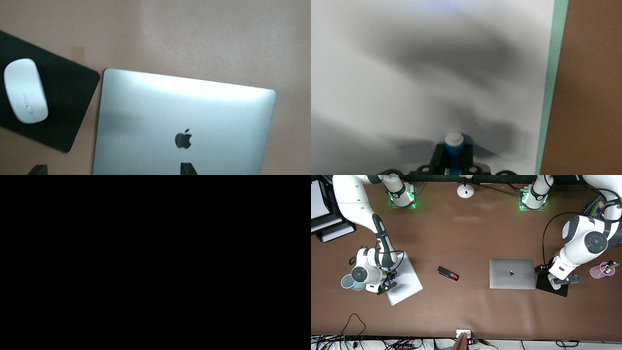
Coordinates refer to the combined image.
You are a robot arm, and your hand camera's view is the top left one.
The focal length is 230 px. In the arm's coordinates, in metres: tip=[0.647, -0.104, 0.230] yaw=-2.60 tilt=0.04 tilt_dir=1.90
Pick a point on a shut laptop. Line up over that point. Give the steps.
Shut laptop: pixel (183, 134)
Spot straight below the gripper: (124, 102)
Offset right in the image ≈ 0.102 m
Offset up in the image ≈ -0.058 m
Image right, in the arm's axes = (cos(yaw), sin(yaw)) = (cos(-2.60), sin(-2.60)) = (-0.857, -0.516)
Image up, in the arm's axes = (-sin(yaw), cos(yaw)) = (0.516, -0.857)
Move = offset right × image right + offset up × image up = 0.102 × (-0.857, -0.516) + (-0.058) × (0.516, -0.857) = (-0.117, -0.003) m
Target = tip + move = (0.647, -0.104) + (-0.117, -0.003) = (0.530, -0.107) m
Length of the move = √((-0.117)² + (-0.003)²) = 0.117 m
Lined up to begin with (within 0.02 m)? 0.117 ≥ 0.02, so no
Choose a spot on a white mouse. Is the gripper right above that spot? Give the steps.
White mouse: pixel (26, 90)
Spot straight below the gripper: (124, 102)
Offset right in the image ≈ -0.163 m
Offset up in the image ≈ 0.027 m
Image right, in the arm's axes = (cos(yaw), sin(yaw)) = (cos(-2.60), sin(-2.60)) = (-0.857, -0.516)
Image up, in the arm's axes = (-sin(yaw), cos(yaw)) = (0.516, -0.857)
Move = offset right × image right + offset up × image up = -0.163 × (-0.857, -0.516) + 0.027 × (0.516, -0.857) = (0.154, 0.061) m
Target = tip + move = (0.647, -0.104) + (0.154, 0.061) = (0.801, -0.043) m
Length of the move = √(0.154² + 0.061²) = 0.166 m
Lined up (within 0.02 m)? 0.166 ≥ 0.02, so no
